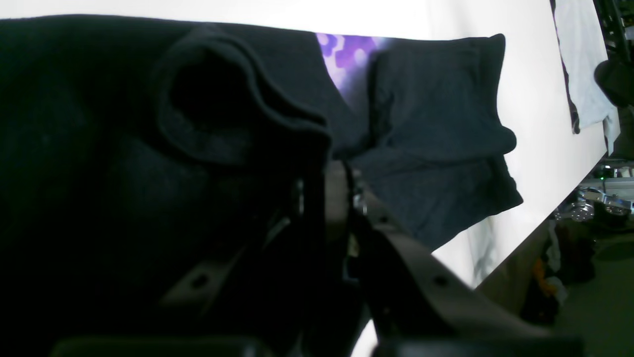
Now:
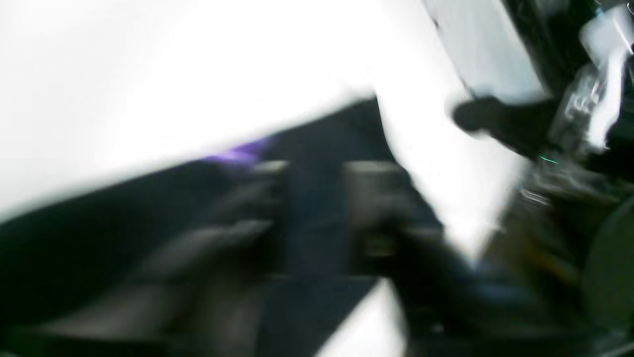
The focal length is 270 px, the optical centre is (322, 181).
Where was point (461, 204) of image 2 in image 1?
[531, 190]
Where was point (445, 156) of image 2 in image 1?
[528, 136]
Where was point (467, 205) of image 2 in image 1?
[535, 192]
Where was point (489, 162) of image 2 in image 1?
[562, 157]
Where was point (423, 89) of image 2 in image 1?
[525, 57]
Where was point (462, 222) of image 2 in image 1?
[527, 209]
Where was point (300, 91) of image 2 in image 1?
[419, 15]
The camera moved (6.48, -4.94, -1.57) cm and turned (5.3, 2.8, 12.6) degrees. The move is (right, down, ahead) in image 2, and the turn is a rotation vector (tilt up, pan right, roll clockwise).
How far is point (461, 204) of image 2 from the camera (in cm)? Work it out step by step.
Same point in image 1: (531, 190)
Lens distortion: small
With the camera's turn undone = (531, 190) rotated by (-5.3, -2.8, -12.6) degrees = (510, 171)
Shift in x = 510 - 461 = 49 px
Pixels from centre = 510 - 322 = 188 px
Depth = (focal length * move right - pixels from centre * move ahead) / shift = (270 * 6.48 - 188 * (-1.57)) / 49 = (1749.6 - (-295.16)) / 49 = 2044.76 / 49 = 41.7 cm
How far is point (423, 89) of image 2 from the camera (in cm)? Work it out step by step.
Same point in image 1: (525, 57)
Lens distortion: small
With the camera's turn undone = (525, 57) rotated by (-5.3, -2.8, -12.6) degrees = (471, 53)
Shift in x = 471 - 423 = 48 px
Pixels from centre = 471 - 322 = 149 px
Depth = (focal length * move right - pixels from centre * move ahead) / shift = (270 * 6.48 - 149 * (-1.57)) / 48 = (1749.6 - (-233.93)) / 48 = 1983.53 / 48 = 41.3 cm
